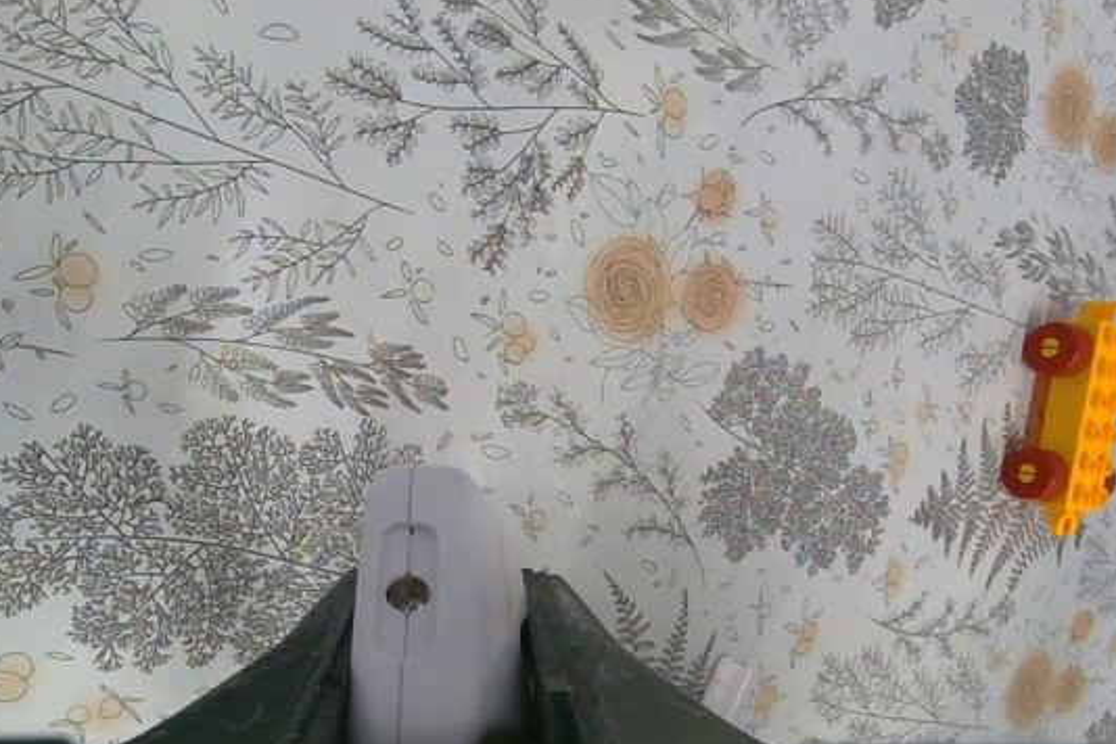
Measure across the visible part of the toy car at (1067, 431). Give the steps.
Physical size: about 12.0 cm
Opposite edges: (1051, 532), (1090, 301)
Size in the image = sqrt((1090 - 1051)^2 + (532 - 301)^2) = 234 px
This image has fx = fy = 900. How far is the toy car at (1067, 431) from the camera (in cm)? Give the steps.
Depth = focal length * physical size / size in the image = 900 * 12.0 / 234 = 46.2 cm
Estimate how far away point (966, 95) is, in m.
0.41
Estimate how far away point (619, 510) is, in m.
0.35
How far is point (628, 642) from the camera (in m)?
0.36
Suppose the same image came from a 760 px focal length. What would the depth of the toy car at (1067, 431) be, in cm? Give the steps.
Depth = focal length * physical size / size in the image = 760 * 12.0 / 234 = 39.0 cm
